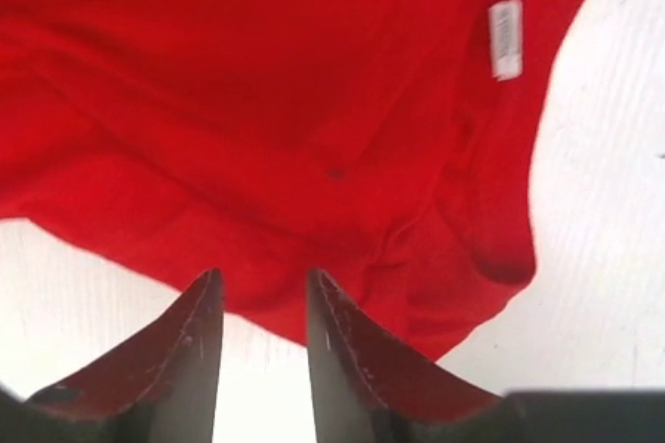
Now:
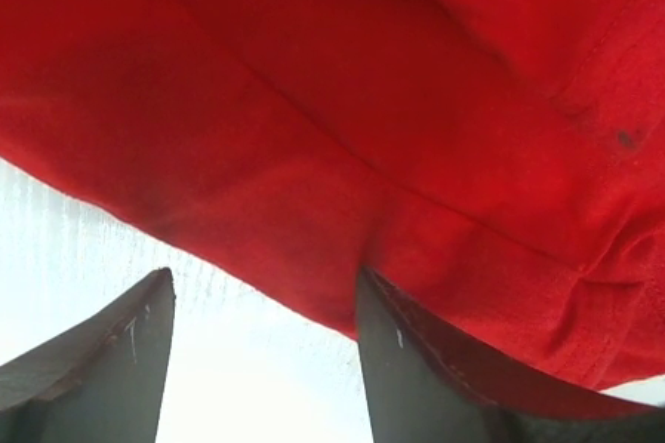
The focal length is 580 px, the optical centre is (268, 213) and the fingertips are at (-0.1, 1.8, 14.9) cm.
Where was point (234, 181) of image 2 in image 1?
[157, 230]
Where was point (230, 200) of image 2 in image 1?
[157, 239]
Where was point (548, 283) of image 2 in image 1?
[350, 271]
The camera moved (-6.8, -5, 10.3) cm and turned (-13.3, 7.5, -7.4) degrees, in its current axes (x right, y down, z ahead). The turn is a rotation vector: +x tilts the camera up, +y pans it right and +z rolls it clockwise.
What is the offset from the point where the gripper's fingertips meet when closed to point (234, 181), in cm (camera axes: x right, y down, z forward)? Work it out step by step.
In image 1: (157, 230)
Lens distortion: small
With the camera's turn undone = (157, 230) rotated by (13.3, -7.5, 7.4) degrees = (80, 71)
Disparity in x = 80 − 234 = -154 px
Pixels from centre = 80 − 268 = -188 px
Depth = (focal length × move right − pixels from centre × move ahead) / disparity = (580 × (-6.8) − (-188) × 10.3) / (-154) = (-3944 − (-1936.4)) / (-154) = -2007.6 / (-154) = 13.0 cm
Right of the camera = (x − centre x) × depth / focal length = (234 − 268) × 13.0 / 580 = -0.8 cm
Down from the camera = (y − centre y) × depth / focal length = (181 − 213) × 13.0 / 580 = -0.7 cm
Offset = (right, down, depth) − fingertips = (-0.8, -0.7, 13.0) − (-0.1, 1.8, 14.9) = (-0.7, -2.5, -1.9) cm
Between the fingers? no
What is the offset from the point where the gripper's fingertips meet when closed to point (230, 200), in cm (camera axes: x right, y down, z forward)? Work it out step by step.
In image 1: (157, 239)
Lens distortion: small
With the camera's turn undone = (157, 239) rotated by (13.3, -7.5, 7.4) degrees = (79, 81)
Disparity in x = 79 − 230 = -151 px
Pixels from centre = 79 − 268 = -189 px
Depth = (focal length × move right − pixels from centre × move ahead) / disparity = (580 × (-6.8) − (-189) × 10.3) / (-151) = (-3944 − (-1946.7)) / (-151) = -1997.3 / (-151) = 13.2 cm
Right of the camera = (x − centre x) × depth / focal length = (230 − 268) × 13.2 / 580 = -0.9 cm
Down from the camera = (y − centre y) × depth / focal length = (200 − 213) × 13.2 / 580 = -0.3 cm
Offset = (right, down, depth) − fingertips = (-0.9, -0.3, 13.2) − (-0.1, 1.8, 14.9) = (-0.8, -2.1, -1.7) cm
Between the fingers? no
